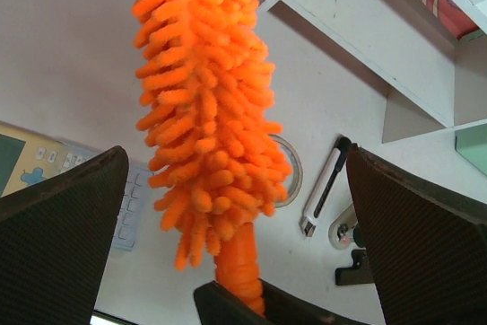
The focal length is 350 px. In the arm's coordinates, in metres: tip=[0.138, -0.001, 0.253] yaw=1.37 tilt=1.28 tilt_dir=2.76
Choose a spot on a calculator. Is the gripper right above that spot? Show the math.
Calculator: at (5, 158)
Going straight down, the gripper lands at: (201, 166)
Gap right in the image: about -0.094 m
Gap up in the image: about 0.031 m
Image right, in the arm's axes = (cos(yaw), sin(yaw)) = (cos(1.37), sin(1.37)) = (0.199, 0.980)
Image up, in the arm's axes = (-sin(yaw), cos(yaw)) = (-0.980, 0.199)
Move = gap right * image right + gap up * image up = -0.094 * (0.199, 0.980) + 0.031 * (-0.980, 0.199) = (-0.049, -0.086) m
Goal = tip + move = (0.138, -0.001) + (-0.049, -0.086) = (0.089, -0.087) m
Length of the move = sqrt((-0.049)^2 + (-0.086)^2) = 0.099 m
Lined up (within 0.02 m)? 0.099 >= 0.02, so no
